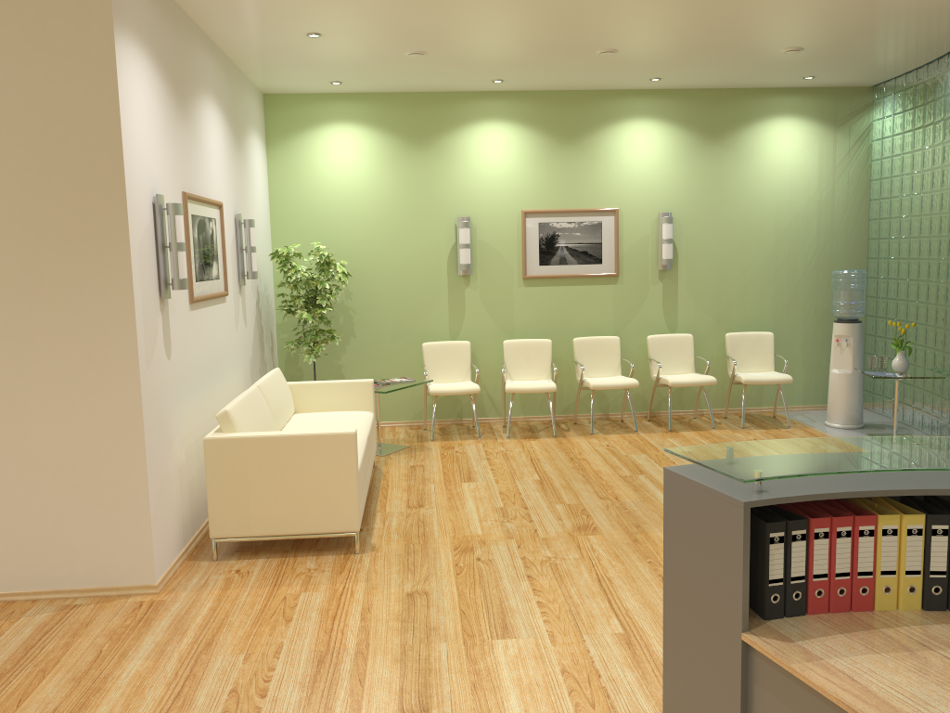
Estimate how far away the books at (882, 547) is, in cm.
244.1
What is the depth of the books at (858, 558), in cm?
244.2
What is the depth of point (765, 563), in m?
2.373
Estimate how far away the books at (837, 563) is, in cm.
243.8
